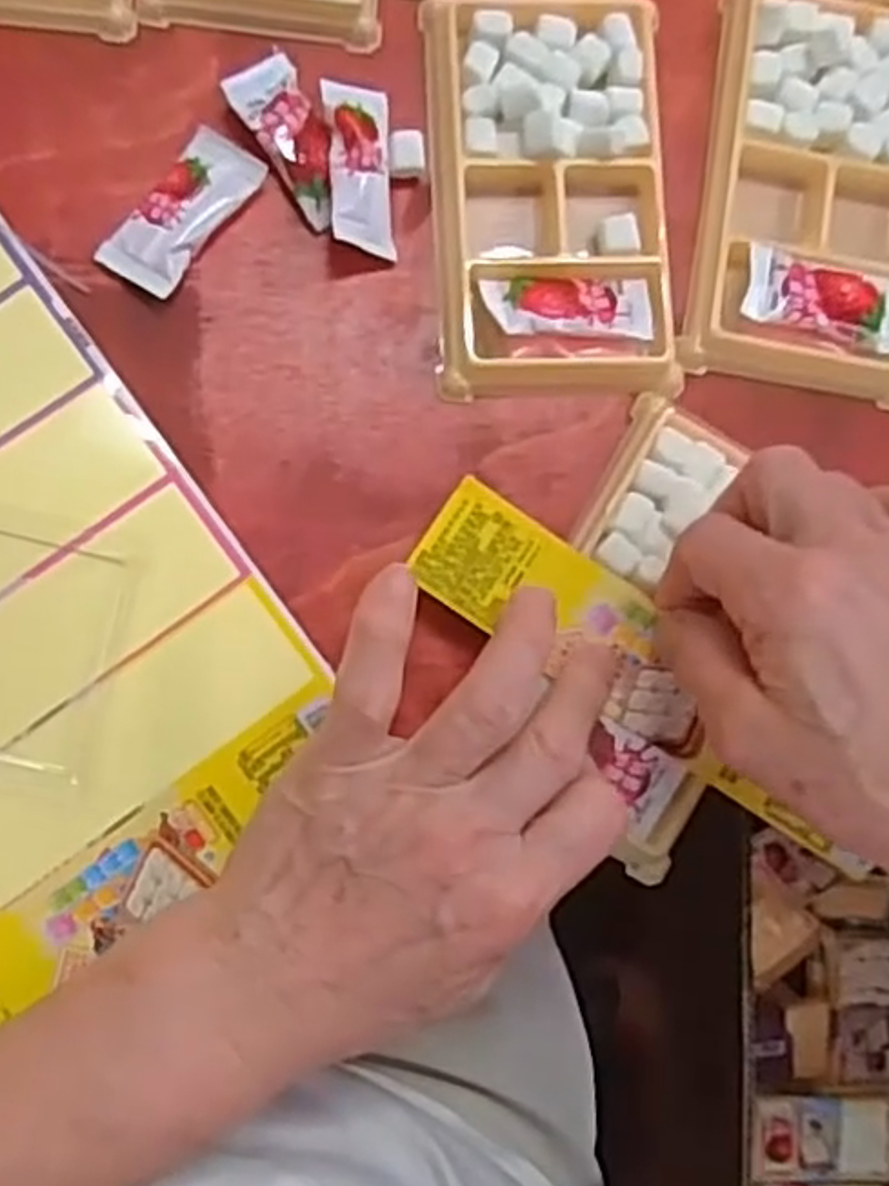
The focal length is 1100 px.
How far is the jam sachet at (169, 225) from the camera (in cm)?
36.1
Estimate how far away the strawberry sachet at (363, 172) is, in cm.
36.2
